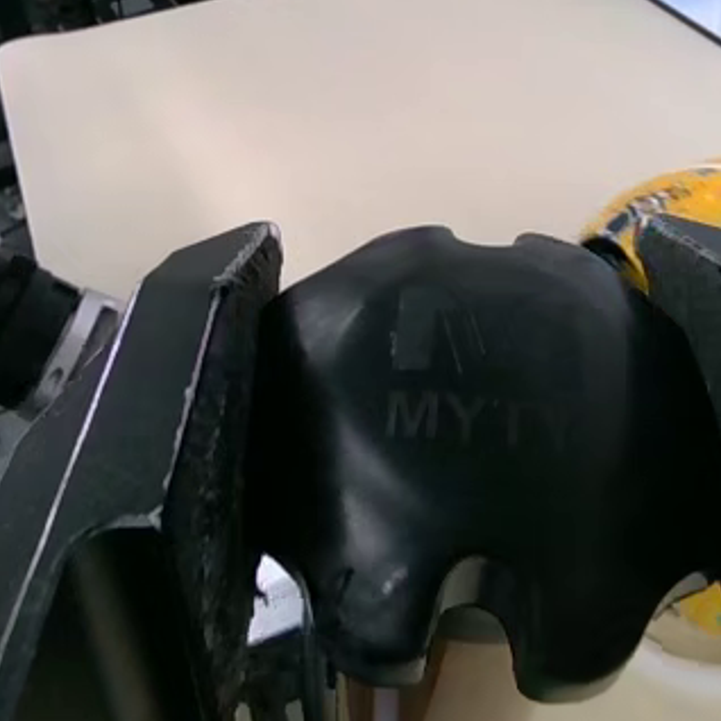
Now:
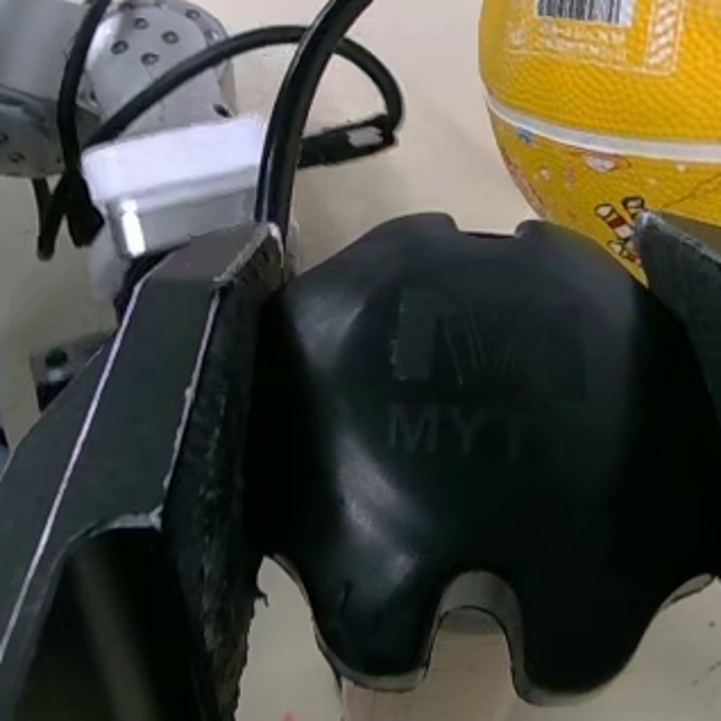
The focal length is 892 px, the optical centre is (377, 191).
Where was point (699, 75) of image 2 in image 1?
hidden
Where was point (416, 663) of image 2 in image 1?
on the gripper
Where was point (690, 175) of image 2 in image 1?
hidden
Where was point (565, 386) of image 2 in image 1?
on the gripper
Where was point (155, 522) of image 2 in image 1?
on the gripper
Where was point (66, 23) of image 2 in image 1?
hidden
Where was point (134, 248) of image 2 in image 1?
hidden
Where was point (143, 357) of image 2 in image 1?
on the gripper
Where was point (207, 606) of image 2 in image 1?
on the gripper
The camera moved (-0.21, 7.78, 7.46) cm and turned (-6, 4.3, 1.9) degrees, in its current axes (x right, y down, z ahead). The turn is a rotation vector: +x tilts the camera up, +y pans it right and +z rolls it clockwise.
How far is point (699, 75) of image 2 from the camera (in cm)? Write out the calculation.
Match in image 1: hidden, so can't triangulate
Estimated depth ≈ 20.5 cm
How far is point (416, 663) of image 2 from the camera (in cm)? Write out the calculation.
Match in image 1: it moves with the camera, so can't triangulate
Estimated depth ≈ 6.7 cm
